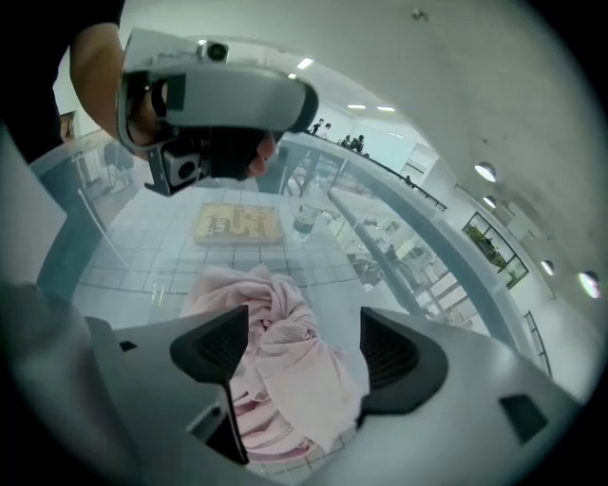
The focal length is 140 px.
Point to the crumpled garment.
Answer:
(286, 352)

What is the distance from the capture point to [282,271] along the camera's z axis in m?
0.353

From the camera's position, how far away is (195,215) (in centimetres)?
38.5

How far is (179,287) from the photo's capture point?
0.237 m

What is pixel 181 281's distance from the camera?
0.247 meters

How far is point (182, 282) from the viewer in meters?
0.247

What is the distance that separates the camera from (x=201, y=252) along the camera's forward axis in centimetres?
31.1

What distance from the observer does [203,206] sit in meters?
0.424
